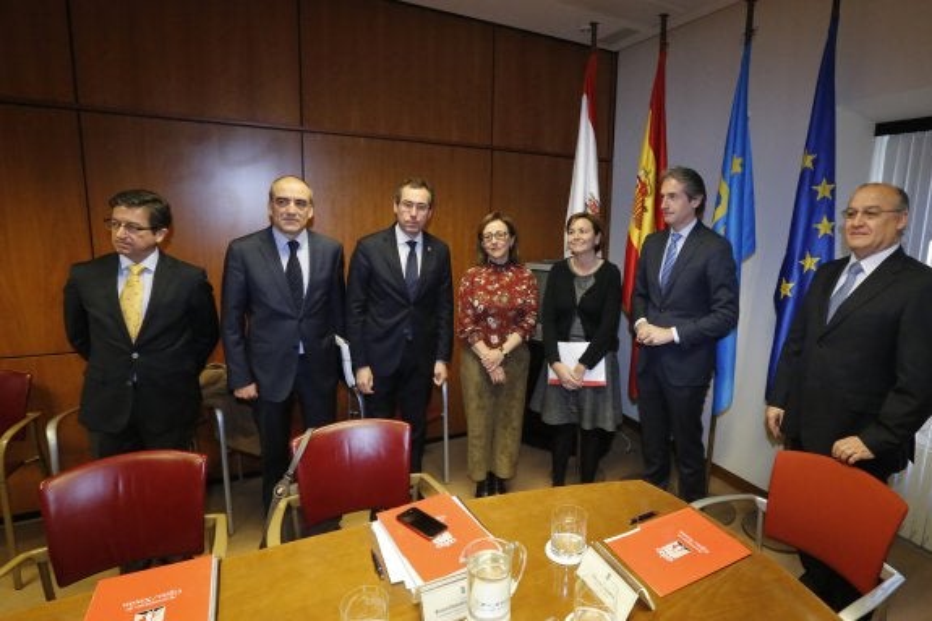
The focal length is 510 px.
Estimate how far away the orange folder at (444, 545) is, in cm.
128.6
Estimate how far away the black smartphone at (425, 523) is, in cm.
132.5
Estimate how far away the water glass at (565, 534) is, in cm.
130.2
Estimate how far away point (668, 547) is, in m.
1.303
